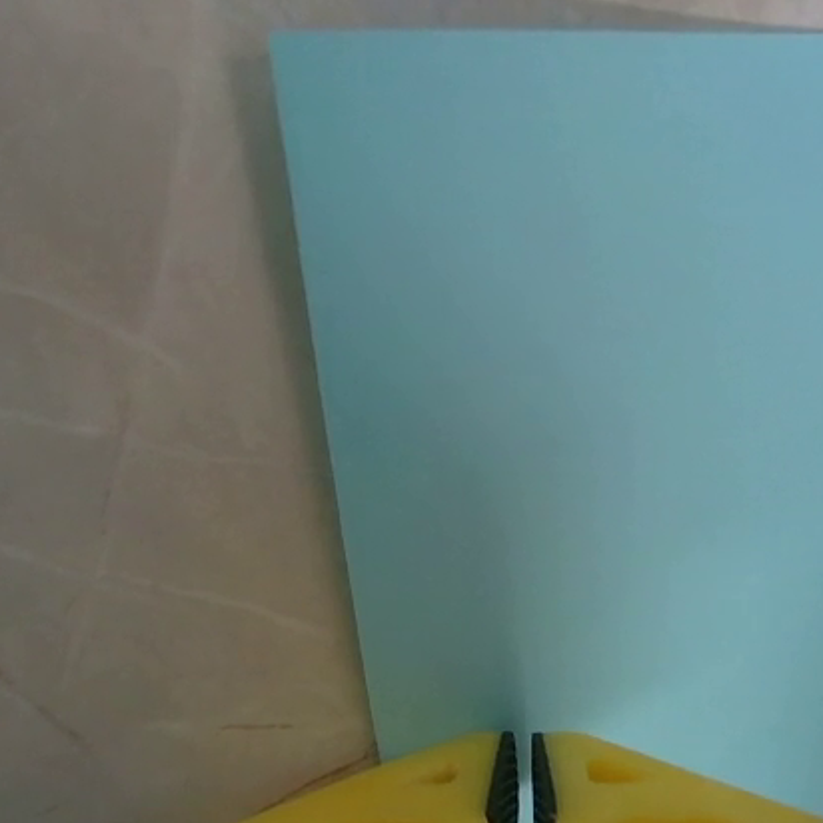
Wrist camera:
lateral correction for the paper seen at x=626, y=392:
Right.
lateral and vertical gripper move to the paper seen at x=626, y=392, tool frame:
Right: 1.2 cm, up: 4.1 cm.
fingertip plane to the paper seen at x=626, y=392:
1.7 cm.
